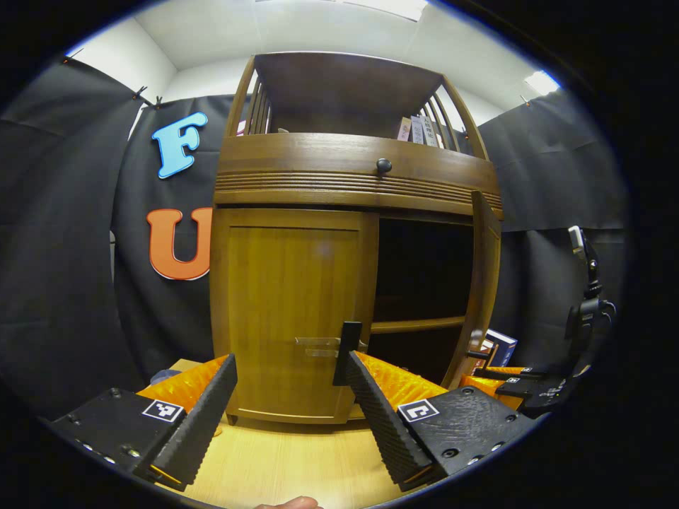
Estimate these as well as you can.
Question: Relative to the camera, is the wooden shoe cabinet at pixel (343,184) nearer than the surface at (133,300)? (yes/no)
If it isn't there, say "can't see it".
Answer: yes

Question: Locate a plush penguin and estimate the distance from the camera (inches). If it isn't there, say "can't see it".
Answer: can't see it

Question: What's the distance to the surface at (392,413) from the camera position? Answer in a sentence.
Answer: It's roughly 2.6 in from the lens.

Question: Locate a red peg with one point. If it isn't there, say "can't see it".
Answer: can't see it

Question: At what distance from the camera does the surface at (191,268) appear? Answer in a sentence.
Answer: It's about 24.7 in away.

